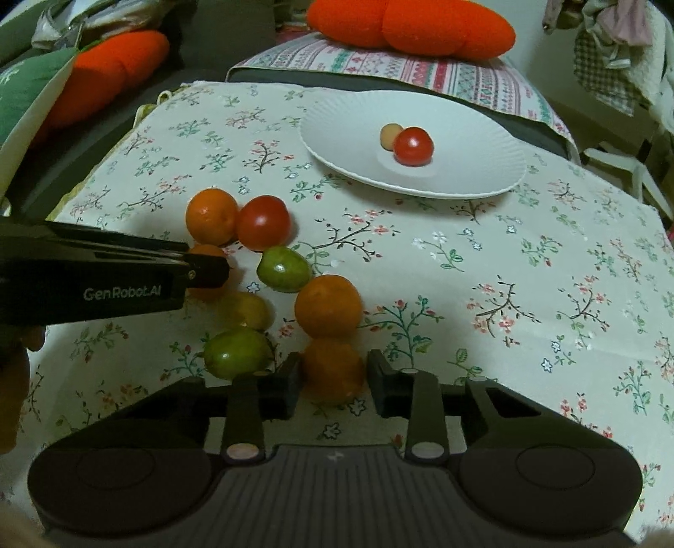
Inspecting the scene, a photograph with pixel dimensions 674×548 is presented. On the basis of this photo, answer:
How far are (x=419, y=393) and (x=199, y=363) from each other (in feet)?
0.447

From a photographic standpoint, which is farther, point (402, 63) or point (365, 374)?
point (402, 63)

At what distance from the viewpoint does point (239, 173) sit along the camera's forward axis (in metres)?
0.274

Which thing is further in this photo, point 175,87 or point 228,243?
point 175,87

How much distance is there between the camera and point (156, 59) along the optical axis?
37.1cm

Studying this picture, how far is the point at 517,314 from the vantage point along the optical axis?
0.617ft

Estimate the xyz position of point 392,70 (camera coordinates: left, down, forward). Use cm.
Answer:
(-8.1, -30.4, 36.1)

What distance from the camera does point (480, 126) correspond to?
0.918 feet

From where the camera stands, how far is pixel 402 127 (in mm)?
281

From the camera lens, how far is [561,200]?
275 millimetres

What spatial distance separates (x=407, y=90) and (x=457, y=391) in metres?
0.412

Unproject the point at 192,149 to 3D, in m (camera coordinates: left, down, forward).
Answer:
(0.163, -0.157, 0.310)

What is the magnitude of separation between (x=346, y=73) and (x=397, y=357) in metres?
0.398

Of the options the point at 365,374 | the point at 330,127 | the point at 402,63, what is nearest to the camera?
the point at 365,374

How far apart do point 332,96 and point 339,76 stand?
49 millimetres

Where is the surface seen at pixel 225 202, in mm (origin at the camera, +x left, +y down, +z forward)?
(77, -59, 208)

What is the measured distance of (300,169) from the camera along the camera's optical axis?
0.279 meters

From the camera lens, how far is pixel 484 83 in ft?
1.115

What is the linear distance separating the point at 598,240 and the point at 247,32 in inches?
27.01

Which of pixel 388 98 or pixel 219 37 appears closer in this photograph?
pixel 388 98

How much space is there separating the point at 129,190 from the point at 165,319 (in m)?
0.184

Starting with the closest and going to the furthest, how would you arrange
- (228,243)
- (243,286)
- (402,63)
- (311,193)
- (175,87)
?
(243,286) < (228,243) < (311,193) < (402,63) < (175,87)

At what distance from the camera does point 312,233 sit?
0.229m
